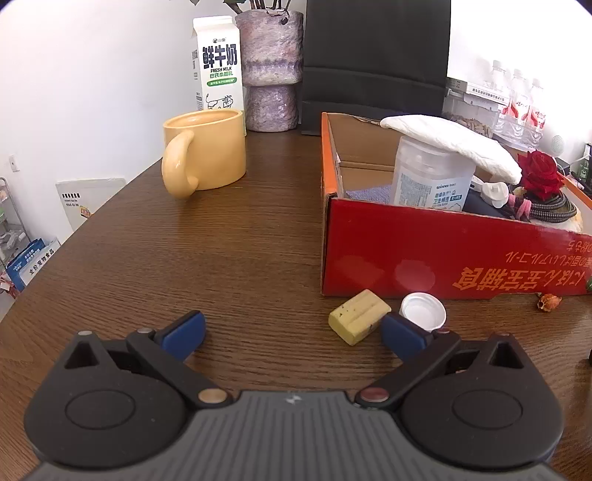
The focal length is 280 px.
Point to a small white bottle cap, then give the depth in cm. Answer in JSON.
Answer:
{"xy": [424, 311], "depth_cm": 15.2}

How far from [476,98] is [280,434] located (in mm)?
534

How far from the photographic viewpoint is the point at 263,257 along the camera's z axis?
0.683 ft

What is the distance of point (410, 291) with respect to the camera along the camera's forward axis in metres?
0.165

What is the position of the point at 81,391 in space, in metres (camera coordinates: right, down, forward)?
(-0.054, 0.037, 0.048)

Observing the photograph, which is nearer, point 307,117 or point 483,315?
point 483,315

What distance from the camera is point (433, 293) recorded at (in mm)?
165

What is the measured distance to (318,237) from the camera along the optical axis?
0.228 meters

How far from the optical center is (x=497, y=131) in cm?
43.9

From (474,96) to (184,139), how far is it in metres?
0.451

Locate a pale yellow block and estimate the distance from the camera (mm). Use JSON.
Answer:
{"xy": [358, 316], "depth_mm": 149}

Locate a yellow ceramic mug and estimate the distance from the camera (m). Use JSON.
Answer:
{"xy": [205, 152], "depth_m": 0.269}

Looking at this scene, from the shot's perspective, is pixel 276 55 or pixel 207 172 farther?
pixel 276 55

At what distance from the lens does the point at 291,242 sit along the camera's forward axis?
0.732 ft

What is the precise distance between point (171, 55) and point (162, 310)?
2.082 ft

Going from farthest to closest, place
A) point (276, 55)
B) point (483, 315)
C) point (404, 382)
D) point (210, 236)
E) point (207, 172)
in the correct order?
point (276, 55), point (207, 172), point (210, 236), point (483, 315), point (404, 382)

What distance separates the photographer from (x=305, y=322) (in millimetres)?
161

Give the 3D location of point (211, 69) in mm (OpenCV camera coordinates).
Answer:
(-136, -291, 371)

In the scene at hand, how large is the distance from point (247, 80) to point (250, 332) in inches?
17.31

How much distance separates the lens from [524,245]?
131mm
